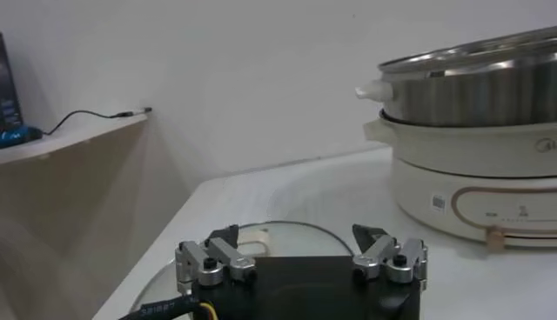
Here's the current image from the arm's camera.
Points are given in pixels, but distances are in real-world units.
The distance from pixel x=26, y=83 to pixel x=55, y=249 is 52.3 cm.
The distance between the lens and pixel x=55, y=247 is 92.0 cm.
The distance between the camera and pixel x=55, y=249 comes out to 92.3 cm.
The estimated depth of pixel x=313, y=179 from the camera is 63.9 cm.
